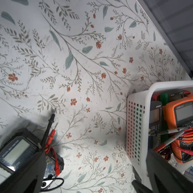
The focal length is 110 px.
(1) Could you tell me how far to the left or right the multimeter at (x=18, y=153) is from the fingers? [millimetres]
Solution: left 140
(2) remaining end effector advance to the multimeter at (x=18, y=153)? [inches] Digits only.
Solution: 2.8
